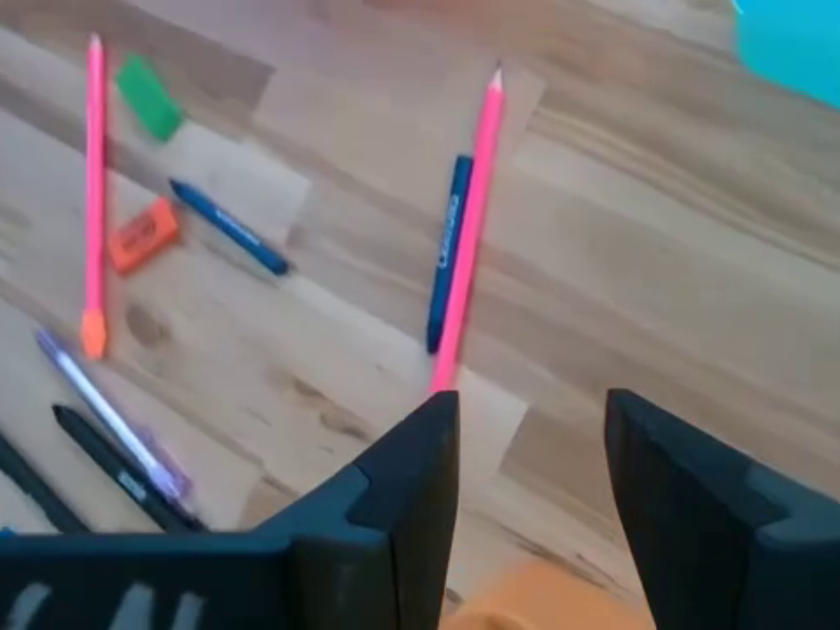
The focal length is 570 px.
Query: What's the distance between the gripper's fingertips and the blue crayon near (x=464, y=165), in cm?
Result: 17.1
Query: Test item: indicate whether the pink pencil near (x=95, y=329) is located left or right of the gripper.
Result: left
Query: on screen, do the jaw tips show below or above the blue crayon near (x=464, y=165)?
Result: below
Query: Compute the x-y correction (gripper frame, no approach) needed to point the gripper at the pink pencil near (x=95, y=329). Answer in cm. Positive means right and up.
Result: -22.2, -5.9
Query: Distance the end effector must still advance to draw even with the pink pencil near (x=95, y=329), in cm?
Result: 18.9
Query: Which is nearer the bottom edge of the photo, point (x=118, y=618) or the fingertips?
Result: point (x=118, y=618)
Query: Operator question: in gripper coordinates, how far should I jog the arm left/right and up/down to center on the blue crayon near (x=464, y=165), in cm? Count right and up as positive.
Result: -1.9, 2.9
